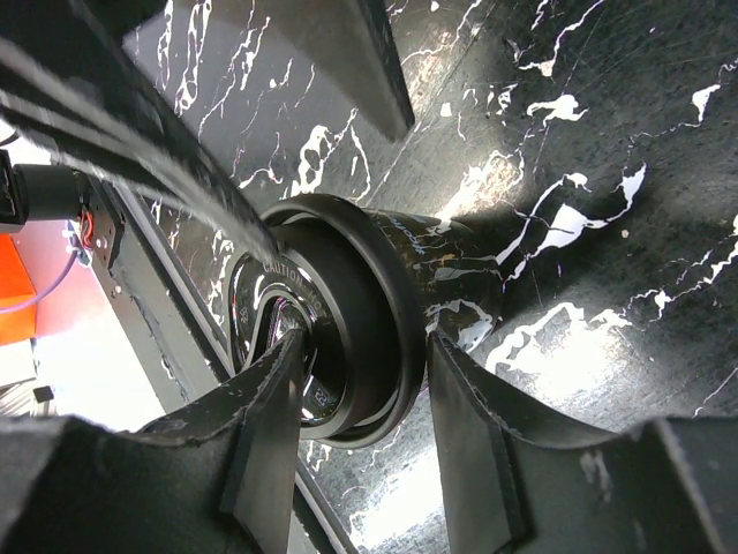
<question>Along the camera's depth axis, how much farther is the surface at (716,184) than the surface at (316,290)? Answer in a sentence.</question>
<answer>The range offset of the surface at (716,184) beyond the surface at (316,290) is 21 millimetres.</answer>
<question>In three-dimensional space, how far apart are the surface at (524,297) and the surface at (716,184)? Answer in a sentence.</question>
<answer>The surface at (716,184) lies at a distance from the surface at (524,297) of about 83 millimetres.</answer>
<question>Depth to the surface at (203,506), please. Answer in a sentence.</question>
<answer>Along the camera's viewing axis, the surface at (203,506) is 57 millimetres out.</answer>
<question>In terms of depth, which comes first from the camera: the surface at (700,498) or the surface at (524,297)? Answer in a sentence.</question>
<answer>Looking at the surface at (700,498) and the surface at (524,297), what sits nearer the lens is the surface at (700,498).</answer>
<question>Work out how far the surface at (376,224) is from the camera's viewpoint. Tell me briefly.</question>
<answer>The surface at (376,224) is at a depth of 137 millimetres.</answer>
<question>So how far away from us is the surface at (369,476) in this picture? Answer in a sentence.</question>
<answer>Along the camera's viewing axis, the surface at (369,476) is 292 millimetres out.</answer>
